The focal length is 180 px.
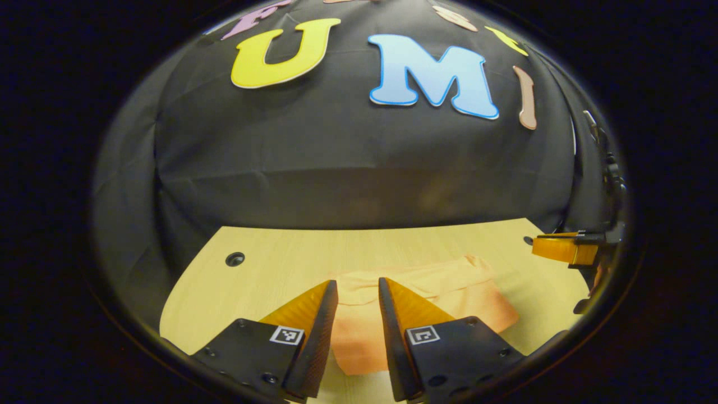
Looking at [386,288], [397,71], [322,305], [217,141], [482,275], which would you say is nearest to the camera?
[322,305]

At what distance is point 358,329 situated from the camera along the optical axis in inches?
8.82

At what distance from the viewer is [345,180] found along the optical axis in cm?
46.0

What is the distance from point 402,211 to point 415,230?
74mm

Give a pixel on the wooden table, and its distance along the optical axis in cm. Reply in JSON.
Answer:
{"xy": [269, 264], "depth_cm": 36.2}

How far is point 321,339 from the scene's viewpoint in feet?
0.206

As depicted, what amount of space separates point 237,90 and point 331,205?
53.3cm

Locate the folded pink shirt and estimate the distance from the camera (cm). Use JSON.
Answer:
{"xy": [437, 292], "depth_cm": 27.6}

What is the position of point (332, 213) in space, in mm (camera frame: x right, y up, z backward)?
(-71, -27, -496)

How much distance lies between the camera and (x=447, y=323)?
0.063 metres

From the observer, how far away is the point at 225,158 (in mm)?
426

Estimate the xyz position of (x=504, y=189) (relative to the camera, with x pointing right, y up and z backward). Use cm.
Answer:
(52.6, 6.2, -49.0)

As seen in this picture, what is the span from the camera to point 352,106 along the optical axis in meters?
0.397

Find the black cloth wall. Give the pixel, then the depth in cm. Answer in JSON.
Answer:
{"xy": [348, 163], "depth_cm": 44.3}

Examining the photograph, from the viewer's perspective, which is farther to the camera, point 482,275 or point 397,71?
point 397,71

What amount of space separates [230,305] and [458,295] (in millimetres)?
444

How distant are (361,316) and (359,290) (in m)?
0.064

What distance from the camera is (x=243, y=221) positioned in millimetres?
504

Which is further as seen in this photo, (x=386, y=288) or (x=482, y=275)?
(x=482, y=275)

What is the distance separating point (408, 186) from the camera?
470mm
